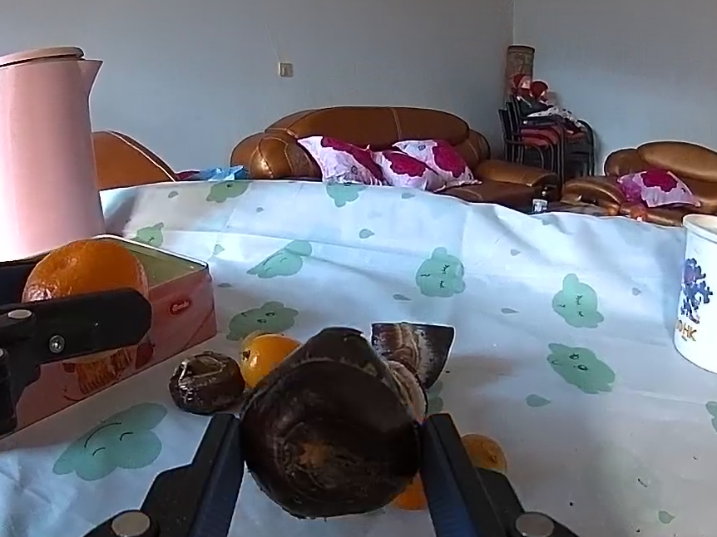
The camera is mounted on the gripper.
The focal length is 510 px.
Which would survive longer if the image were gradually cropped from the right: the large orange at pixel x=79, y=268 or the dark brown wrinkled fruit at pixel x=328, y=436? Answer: the large orange
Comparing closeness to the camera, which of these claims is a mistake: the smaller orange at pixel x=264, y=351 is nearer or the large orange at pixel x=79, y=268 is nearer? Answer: the smaller orange is nearer
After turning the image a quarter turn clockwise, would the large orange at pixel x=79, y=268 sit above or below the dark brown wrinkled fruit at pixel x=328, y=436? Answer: above
